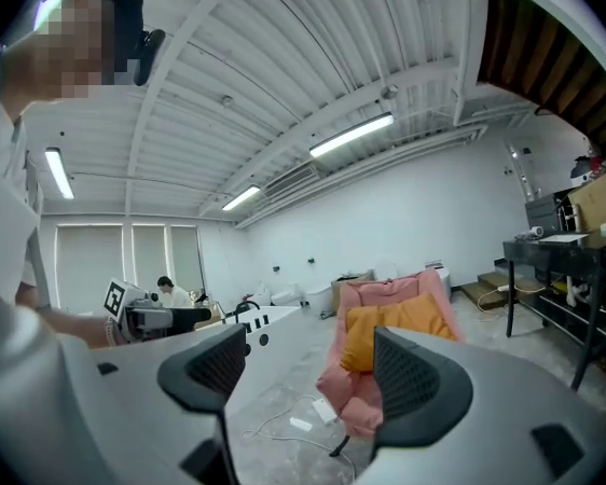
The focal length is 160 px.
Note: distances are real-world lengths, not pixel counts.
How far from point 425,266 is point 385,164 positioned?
6.525 ft

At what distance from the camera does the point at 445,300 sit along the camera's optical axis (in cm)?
63.9

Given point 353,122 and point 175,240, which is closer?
point 353,122

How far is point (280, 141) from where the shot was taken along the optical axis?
212.0cm

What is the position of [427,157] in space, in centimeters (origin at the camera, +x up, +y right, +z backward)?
(159.1, 227.9, -235.8)

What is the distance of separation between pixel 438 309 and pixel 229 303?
452.5 centimetres

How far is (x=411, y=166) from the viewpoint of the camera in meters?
2.542

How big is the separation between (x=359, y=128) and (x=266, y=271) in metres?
3.996

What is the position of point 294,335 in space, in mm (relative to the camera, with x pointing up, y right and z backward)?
(-990, -90, -1570)

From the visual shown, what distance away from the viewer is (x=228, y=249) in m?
4.422

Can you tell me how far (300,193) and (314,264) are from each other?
63.65 inches

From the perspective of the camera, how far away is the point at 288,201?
11.868 feet

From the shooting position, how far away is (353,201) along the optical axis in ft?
10.511

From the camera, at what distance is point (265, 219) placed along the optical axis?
15.156ft

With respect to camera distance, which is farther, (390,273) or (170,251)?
(170,251)

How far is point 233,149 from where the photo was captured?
7.162 feet

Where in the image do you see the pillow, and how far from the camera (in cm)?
(359, 344), 63.3 cm

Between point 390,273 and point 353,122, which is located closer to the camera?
point 353,122
